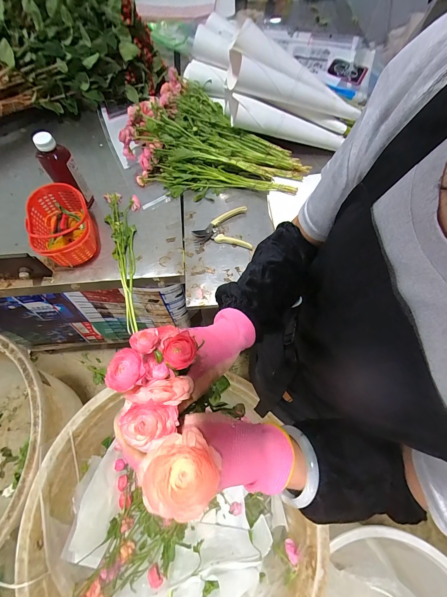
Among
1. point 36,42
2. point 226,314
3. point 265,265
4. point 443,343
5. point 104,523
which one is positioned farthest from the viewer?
point 36,42

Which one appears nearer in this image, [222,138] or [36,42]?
[222,138]

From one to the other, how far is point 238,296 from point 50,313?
0.943 meters

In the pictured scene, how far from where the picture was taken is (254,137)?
829 millimetres

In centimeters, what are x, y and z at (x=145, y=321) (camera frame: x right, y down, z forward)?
(-30.6, 8.8, 104.6)

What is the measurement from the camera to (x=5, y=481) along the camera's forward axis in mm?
1185

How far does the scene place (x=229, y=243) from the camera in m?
0.735

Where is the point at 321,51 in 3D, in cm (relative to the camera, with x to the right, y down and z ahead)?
(41.6, -104.8, 113.9)

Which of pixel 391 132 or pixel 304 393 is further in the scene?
pixel 304 393

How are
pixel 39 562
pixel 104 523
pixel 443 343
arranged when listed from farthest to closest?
1. pixel 104 523
2. pixel 39 562
3. pixel 443 343

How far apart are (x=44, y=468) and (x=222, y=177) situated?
95.0cm

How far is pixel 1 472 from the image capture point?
1197 mm

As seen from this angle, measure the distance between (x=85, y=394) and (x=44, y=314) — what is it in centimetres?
55.6

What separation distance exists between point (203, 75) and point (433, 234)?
1.041 m

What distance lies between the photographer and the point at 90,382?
53.32 inches

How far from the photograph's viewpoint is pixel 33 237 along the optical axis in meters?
0.644

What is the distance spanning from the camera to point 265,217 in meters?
0.780

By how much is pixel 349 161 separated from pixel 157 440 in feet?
0.984

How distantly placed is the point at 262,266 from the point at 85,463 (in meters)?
0.871

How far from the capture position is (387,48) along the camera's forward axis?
5.790ft

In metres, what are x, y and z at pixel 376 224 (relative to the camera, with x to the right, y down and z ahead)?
(0.134, -0.065, 0.234)

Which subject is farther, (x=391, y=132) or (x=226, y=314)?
(x=226, y=314)

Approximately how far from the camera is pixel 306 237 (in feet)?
1.224
